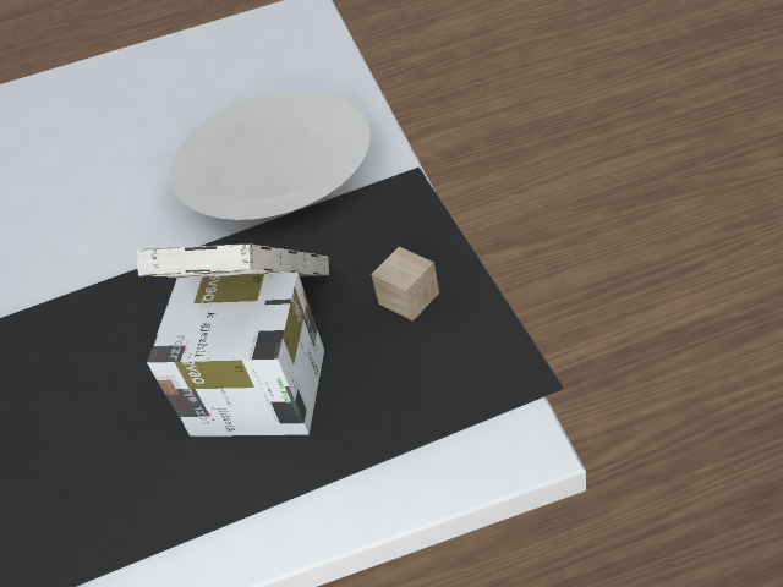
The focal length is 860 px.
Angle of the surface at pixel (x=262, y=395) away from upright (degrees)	0°
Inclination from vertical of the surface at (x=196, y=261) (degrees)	47°
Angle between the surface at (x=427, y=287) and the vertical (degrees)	0°
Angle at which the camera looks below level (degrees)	46°
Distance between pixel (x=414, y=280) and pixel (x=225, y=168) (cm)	27.3 cm
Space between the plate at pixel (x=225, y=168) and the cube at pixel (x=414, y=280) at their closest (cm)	11.2 cm
